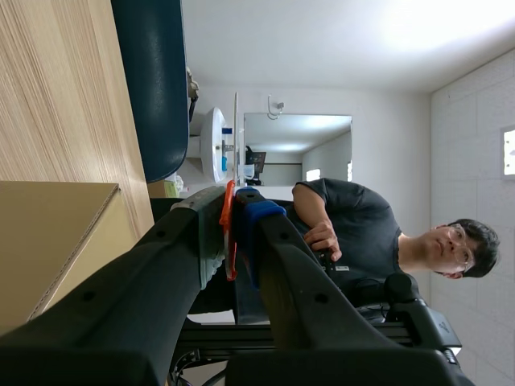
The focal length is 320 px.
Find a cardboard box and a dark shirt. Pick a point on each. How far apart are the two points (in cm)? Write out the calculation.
Cardboard box: pixel (63, 229), depth ≈ 15.6 cm
Dark shirt: pixel (367, 229), depth ≈ 107.7 cm
Difference in the image plane ≈ 47.3 cm
Depth difference = 107.7 - 15.6 = 92.1 cm
Distance = sqrt(difference in the image plane^2 + depth difference^2) = sqrt(47.3^2 + 92.1^2) = 103.5 cm
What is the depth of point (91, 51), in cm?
36.6
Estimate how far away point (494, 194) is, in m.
2.172
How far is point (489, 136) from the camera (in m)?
2.213
